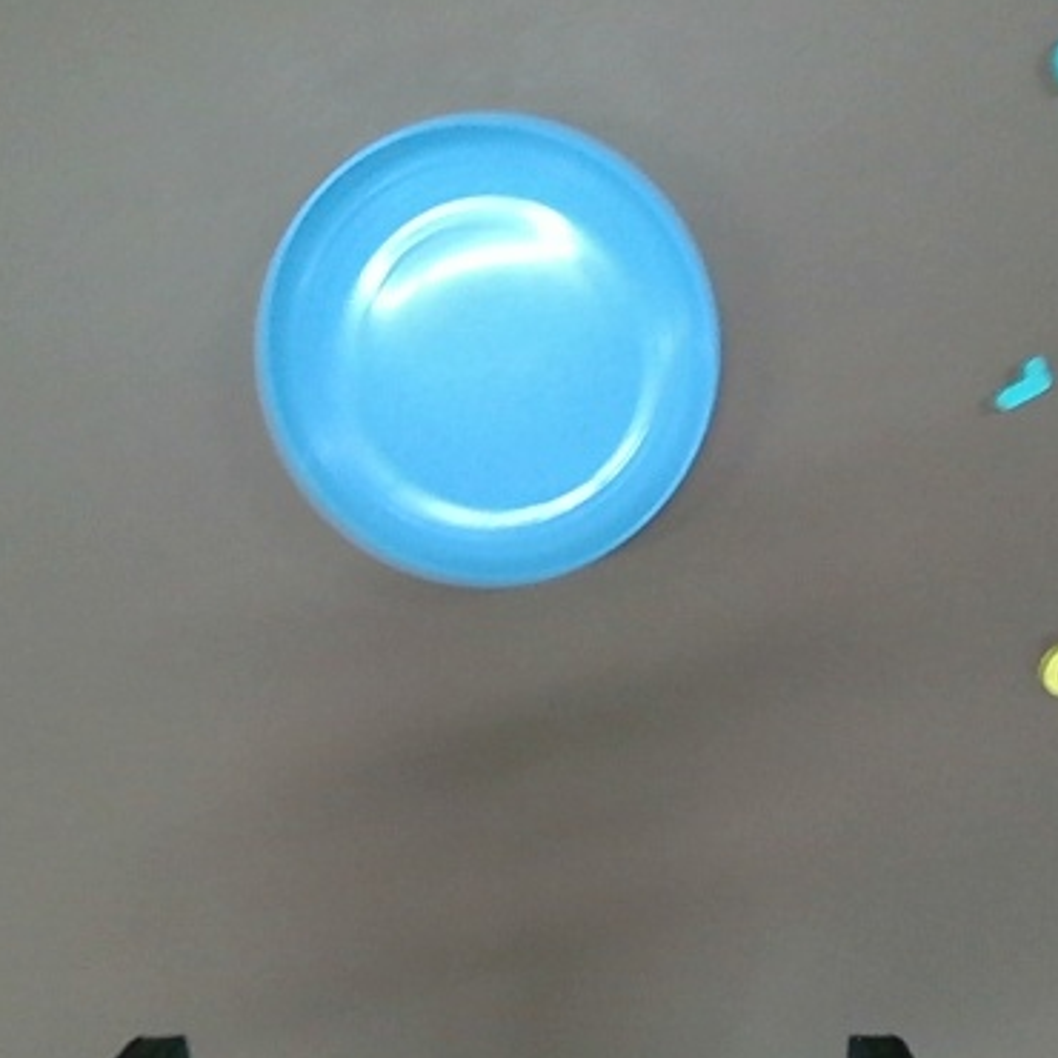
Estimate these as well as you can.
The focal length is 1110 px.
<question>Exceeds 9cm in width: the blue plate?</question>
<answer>yes</answer>
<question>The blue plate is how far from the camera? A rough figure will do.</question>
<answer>From where the picture was taken, the blue plate is about 49cm away.</answer>
